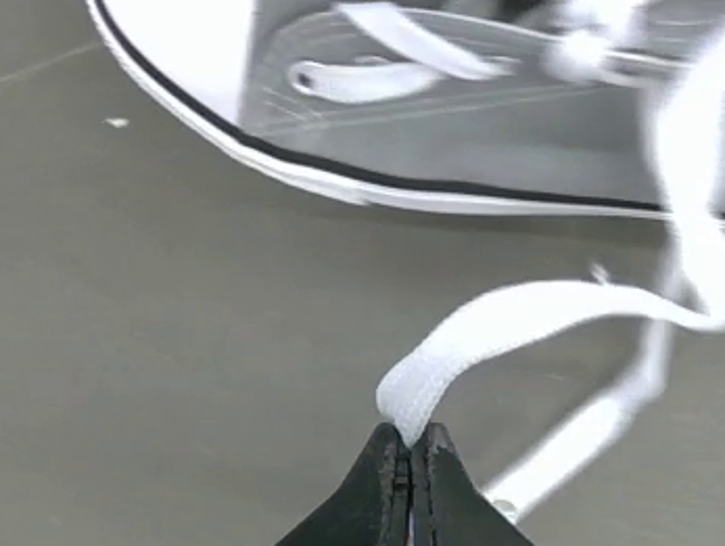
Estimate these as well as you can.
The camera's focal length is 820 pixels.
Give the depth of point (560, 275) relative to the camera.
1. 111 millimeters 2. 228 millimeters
2. 228 millimeters
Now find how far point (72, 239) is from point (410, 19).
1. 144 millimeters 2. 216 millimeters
1. 144 millimeters
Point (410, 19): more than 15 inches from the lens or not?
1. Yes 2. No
2. No
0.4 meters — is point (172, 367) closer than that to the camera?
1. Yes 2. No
1. Yes
